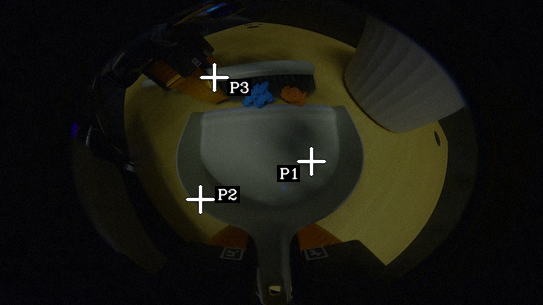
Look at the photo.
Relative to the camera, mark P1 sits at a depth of 17 cm.
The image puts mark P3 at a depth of 14 cm.
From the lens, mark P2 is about 12 cm away.
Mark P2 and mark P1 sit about 14 cm from each other.
